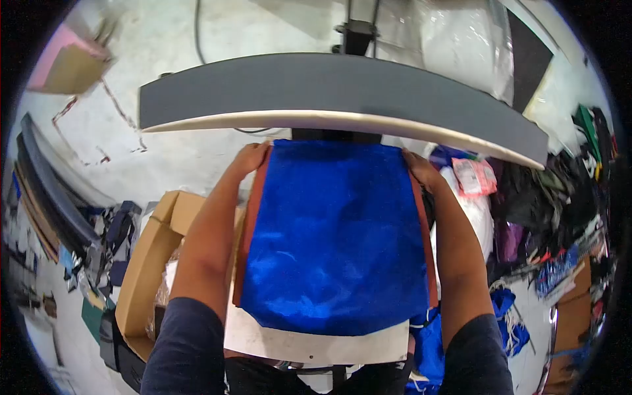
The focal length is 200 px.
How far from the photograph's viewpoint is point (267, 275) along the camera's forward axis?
0.330 meters

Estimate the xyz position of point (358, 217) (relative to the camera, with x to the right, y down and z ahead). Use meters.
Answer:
(0.087, 0.020, 0.394)

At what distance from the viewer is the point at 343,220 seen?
1.272 ft

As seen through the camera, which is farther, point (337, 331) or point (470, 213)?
point (470, 213)

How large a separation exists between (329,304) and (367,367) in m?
0.404

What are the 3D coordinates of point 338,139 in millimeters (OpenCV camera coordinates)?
(68, -184, 531)

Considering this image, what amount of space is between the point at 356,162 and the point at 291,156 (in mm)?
156

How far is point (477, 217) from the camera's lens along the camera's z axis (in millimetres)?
574

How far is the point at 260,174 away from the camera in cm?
44.6

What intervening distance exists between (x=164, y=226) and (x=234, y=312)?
413mm

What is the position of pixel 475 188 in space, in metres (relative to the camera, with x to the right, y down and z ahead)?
(0.587, -0.066, 0.561)

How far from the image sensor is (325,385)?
78.5 cm

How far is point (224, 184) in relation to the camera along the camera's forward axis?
34.3 centimetres

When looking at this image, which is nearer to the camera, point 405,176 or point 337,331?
point 337,331

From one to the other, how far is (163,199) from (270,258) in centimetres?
58.3

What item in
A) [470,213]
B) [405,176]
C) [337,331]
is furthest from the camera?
[470,213]

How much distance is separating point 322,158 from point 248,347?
50.5cm

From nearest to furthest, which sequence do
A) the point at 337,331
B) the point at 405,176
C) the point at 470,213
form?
the point at 337,331
the point at 405,176
the point at 470,213

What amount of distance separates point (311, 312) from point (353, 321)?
8.0 cm

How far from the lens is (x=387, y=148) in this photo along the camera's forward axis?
51.2 cm

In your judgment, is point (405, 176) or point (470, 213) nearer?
point (405, 176)

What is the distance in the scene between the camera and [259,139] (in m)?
0.735

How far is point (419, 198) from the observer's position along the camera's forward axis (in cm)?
42.7
